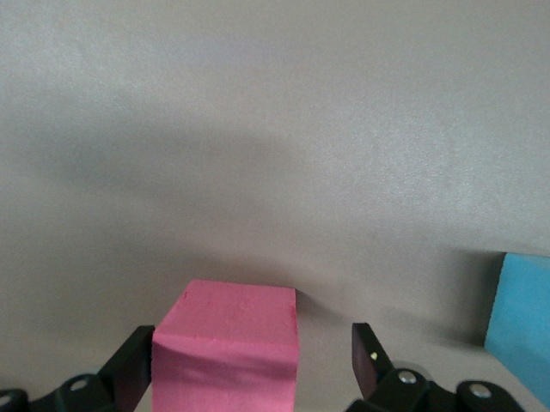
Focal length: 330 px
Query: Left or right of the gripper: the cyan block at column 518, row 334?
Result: Right.
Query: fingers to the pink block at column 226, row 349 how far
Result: About 3.2 centimetres.
